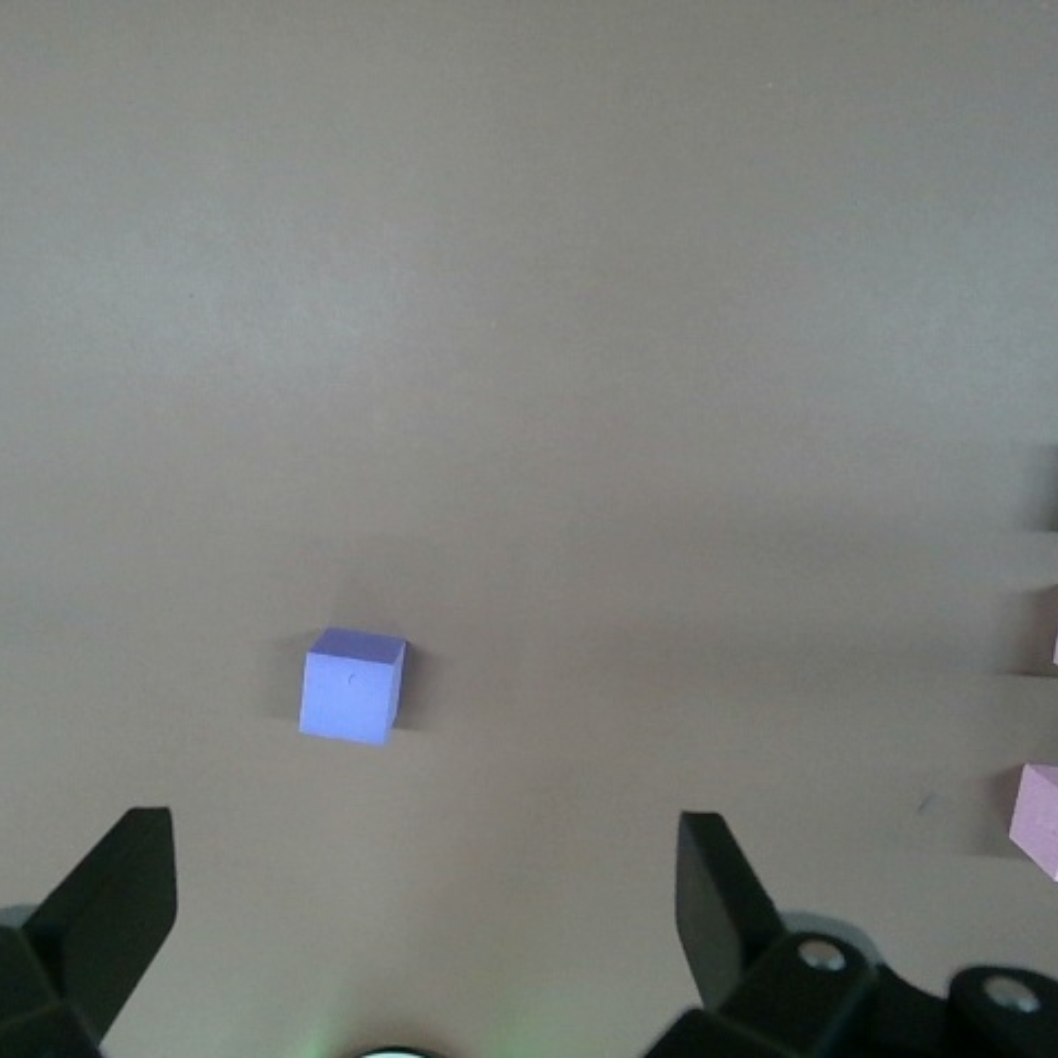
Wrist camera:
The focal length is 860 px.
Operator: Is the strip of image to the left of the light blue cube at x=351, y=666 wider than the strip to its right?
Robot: No
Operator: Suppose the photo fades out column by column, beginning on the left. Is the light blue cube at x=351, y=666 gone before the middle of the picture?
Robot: Yes
